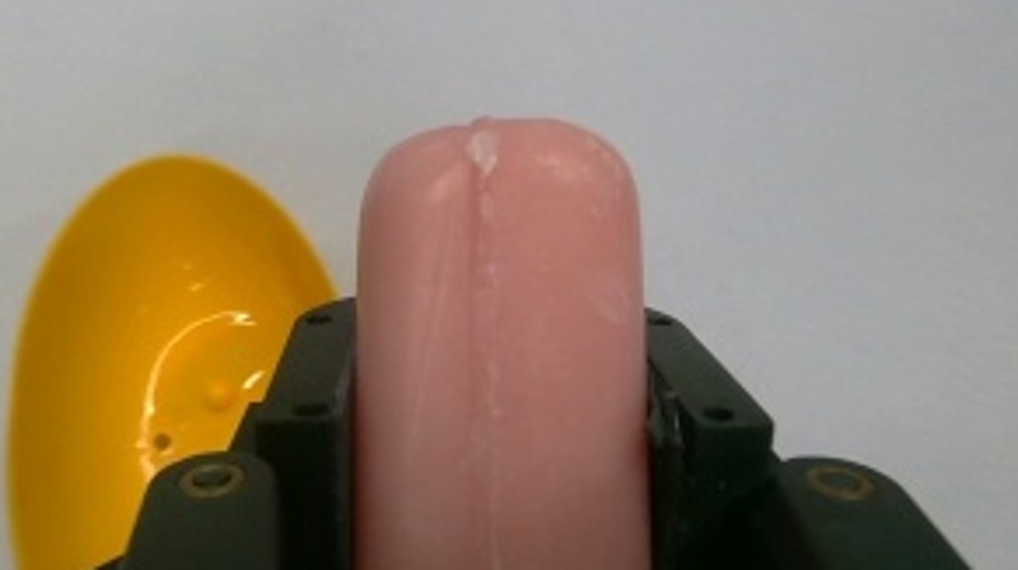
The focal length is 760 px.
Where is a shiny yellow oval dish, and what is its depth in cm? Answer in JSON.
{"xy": [134, 382], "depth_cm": 17.5}
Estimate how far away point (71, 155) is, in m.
0.221
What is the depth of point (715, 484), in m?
0.076
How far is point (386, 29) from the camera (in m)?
0.234
